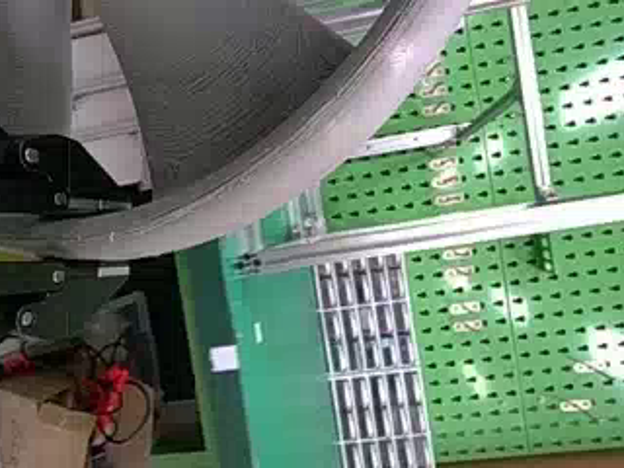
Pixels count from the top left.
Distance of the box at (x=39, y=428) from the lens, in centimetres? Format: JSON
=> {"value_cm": 67.7}
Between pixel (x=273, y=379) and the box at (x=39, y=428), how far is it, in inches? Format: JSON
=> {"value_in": 19.8}
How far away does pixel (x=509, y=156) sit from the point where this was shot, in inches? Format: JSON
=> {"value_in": 45.4}
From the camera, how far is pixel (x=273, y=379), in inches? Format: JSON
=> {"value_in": 17.4}
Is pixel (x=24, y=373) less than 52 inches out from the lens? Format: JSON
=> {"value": true}
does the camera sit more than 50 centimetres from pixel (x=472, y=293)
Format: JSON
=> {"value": true}
